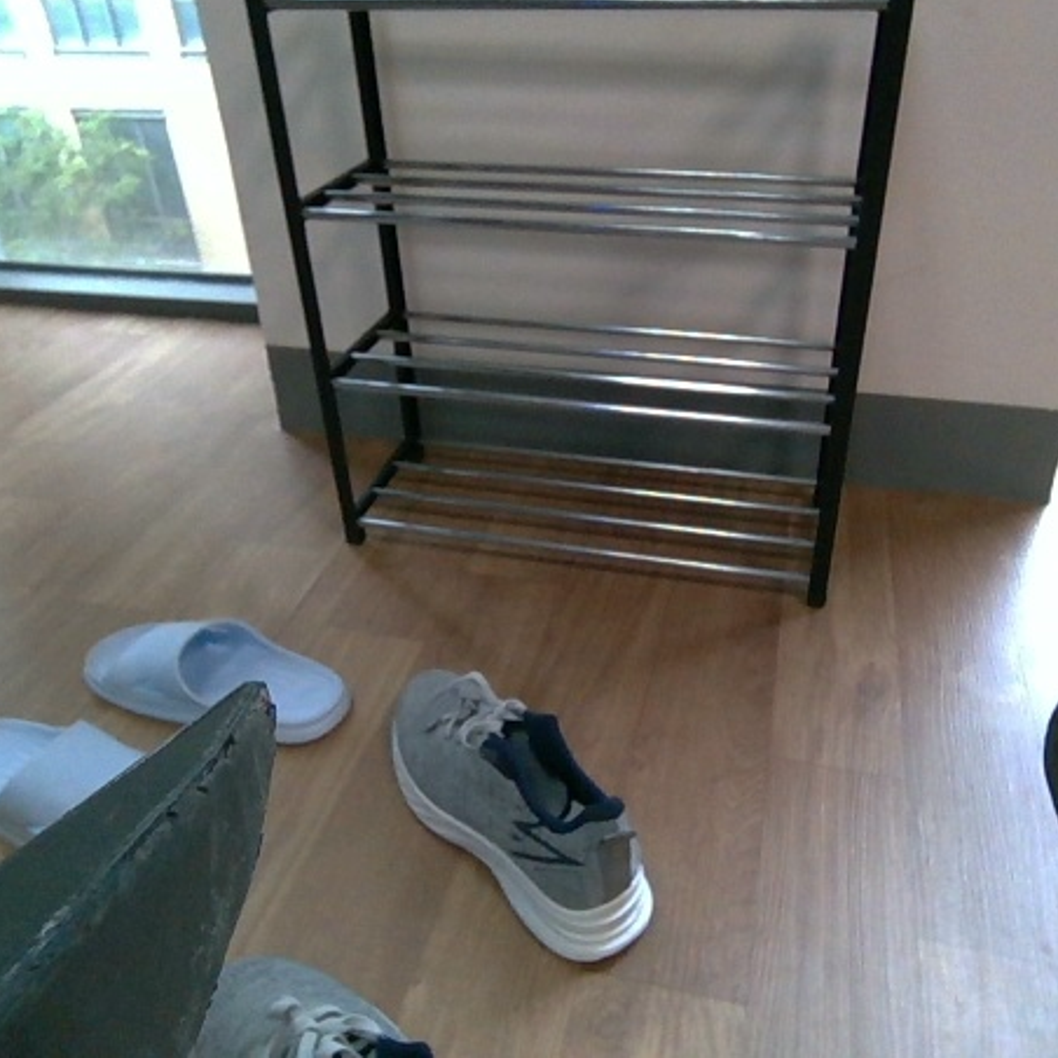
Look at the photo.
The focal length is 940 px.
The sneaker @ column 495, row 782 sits 0.64 m from the camera.
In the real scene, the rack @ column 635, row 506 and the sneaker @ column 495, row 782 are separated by 0.50 m, point to point.
